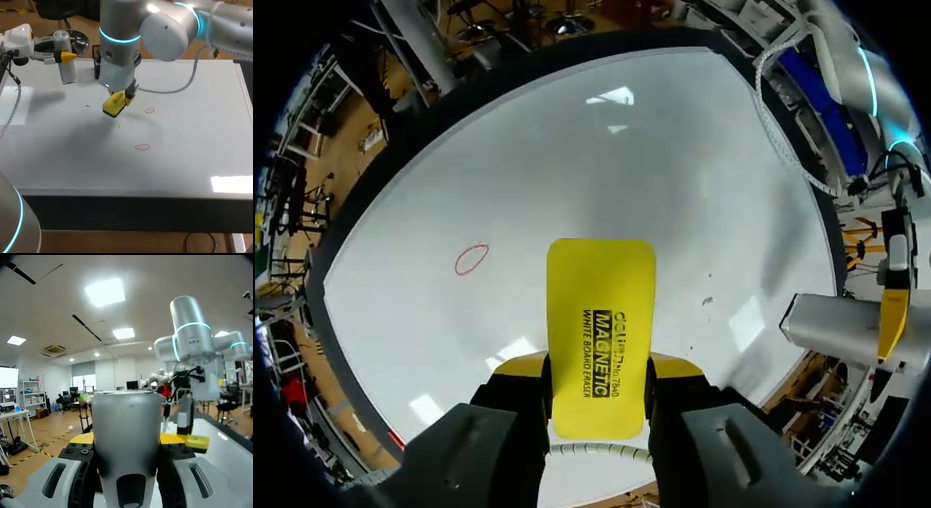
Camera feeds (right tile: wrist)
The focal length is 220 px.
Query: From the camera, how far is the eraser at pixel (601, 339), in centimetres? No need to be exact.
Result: approximately 9 cm
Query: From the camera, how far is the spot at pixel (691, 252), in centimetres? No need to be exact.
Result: approximately 22 cm
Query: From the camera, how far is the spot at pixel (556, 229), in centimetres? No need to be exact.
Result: approximately 21 cm
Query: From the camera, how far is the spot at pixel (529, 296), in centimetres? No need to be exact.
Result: approximately 20 cm
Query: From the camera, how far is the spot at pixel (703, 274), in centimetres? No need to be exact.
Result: approximately 22 cm
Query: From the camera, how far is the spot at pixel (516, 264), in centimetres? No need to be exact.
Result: approximately 20 cm
